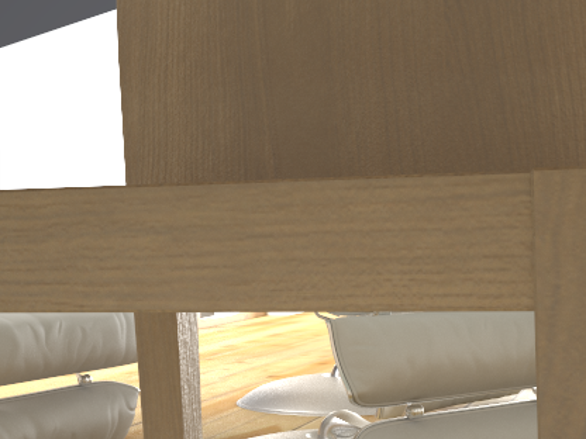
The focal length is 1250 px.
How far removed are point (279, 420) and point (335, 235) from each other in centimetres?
244

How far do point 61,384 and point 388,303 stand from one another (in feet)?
10.9

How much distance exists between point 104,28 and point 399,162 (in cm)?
433

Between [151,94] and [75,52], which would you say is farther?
[75,52]

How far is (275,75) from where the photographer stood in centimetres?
87

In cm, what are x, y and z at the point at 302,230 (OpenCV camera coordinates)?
(0, 0, 47)

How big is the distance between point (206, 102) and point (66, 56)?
3.95m

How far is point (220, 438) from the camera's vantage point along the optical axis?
2616 mm

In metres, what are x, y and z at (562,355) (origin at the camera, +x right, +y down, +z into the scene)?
(0.09, 0.05, 0.44)

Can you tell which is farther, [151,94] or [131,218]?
[151,94]

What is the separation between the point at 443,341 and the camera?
5.99ft

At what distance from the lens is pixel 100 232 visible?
0.49 meters

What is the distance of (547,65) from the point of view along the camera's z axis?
0.82 meters

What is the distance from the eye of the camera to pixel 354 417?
218 cm

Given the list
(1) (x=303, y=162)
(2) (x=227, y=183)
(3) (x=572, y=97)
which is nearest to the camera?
(2) (x=227, y=183)

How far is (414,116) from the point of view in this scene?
2.78ft

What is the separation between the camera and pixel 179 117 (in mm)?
898

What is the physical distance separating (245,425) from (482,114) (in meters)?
2.04

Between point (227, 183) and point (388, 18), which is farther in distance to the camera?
point (388, 18)

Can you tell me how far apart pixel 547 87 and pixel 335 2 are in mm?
156

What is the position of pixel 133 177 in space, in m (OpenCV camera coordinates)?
(-0.12, -0.03, 0.91)

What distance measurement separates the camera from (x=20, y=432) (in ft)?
6.99

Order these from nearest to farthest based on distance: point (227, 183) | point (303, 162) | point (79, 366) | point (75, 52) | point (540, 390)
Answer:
point (540, 390) → point (227, 183) → point (303, 162) → point (79, 366) → point (75, 52)
